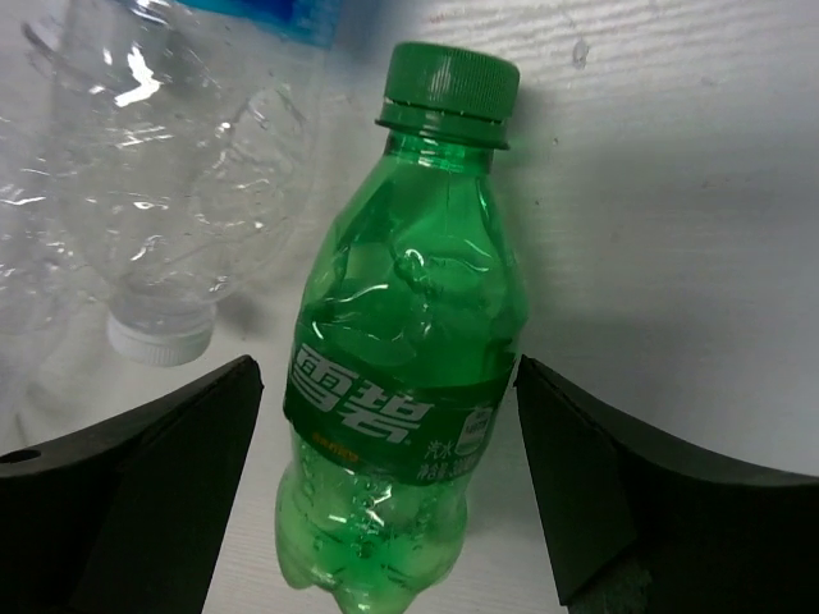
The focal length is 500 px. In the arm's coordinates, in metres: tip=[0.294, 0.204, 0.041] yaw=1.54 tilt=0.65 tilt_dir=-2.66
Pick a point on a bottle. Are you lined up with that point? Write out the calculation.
Bottle: at (413, 312)
Going straight down, the gripper lands at: (388, 370)
Error right in the picture ≈ 0.017 m
Error up in the picture ≈ 0.029 m
Picture right, in the arm's axes = (cos(yaw), sin(yaw)) = (cos(1.54), sin(1.54)) = (0.031, 1.000)
Picture up, in the arm's axes = (-sin(yaw), cos(yaw)) = (-1.000, 0.031)
Move = error right × picture right + error up × picture up = 0.017 × (0.031, 1.000) + 0.029 × (-1.000, 0.031) = (-0.028, 0.018) m
Goal = tip + move = (0.294, 0.204) + (-0.028, 0.018) = (0.266, 0.222) m
Length of the move = √((-0.028)² + 0.018²) = 0.033 m
Lined up (within 0.02 m)? 0.033 ≥ 0.02, so no
